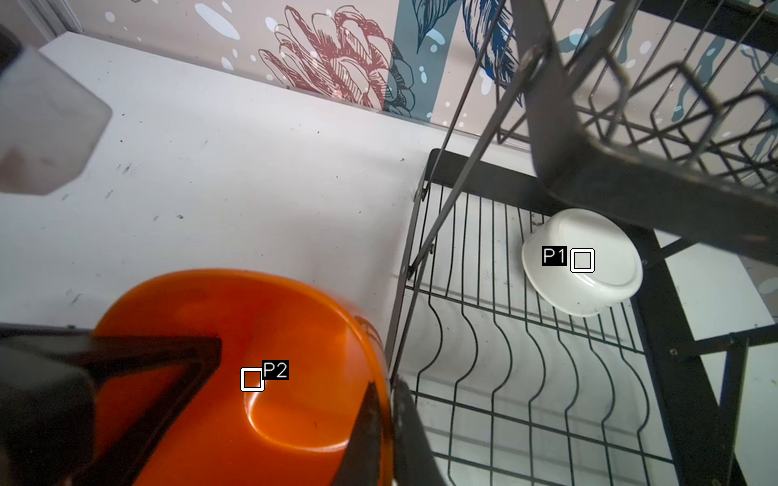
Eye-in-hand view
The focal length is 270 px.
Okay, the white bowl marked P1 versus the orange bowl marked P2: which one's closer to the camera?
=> orange bowl
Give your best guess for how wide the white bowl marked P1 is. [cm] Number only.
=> 11.2
